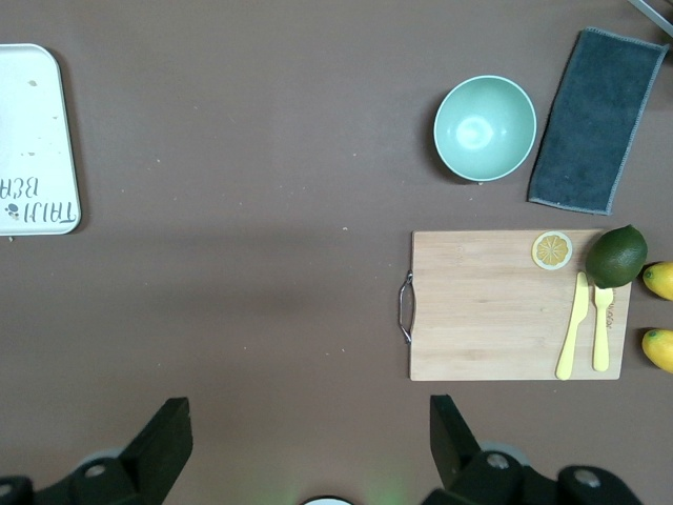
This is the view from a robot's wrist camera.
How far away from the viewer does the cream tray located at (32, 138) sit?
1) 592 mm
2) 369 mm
1)
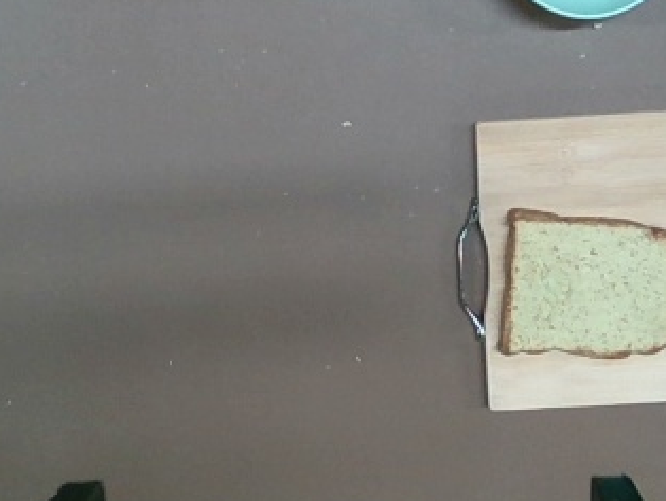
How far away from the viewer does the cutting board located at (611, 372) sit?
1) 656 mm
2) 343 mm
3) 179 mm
1)
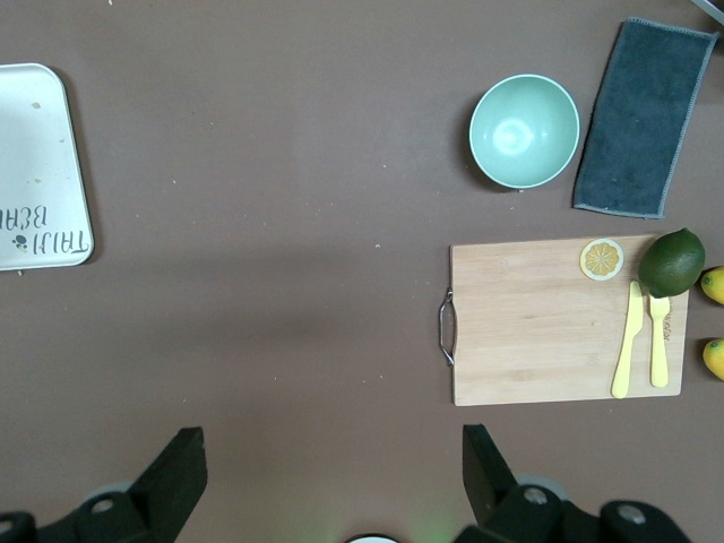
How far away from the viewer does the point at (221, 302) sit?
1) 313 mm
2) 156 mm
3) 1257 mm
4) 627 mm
4)
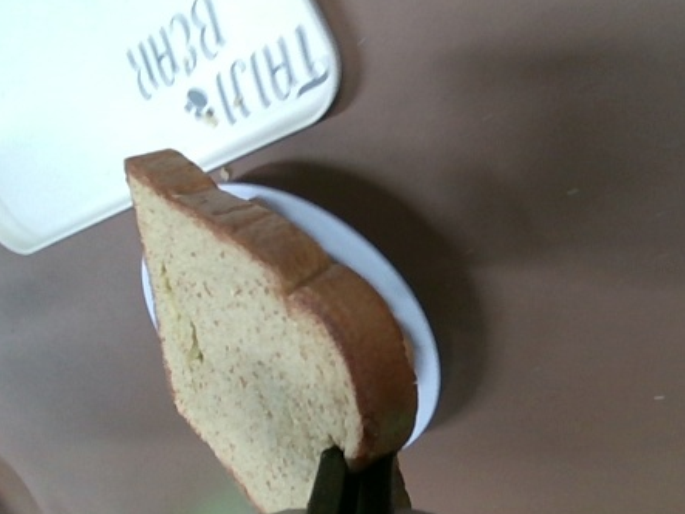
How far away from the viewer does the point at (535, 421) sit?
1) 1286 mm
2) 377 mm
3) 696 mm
2)
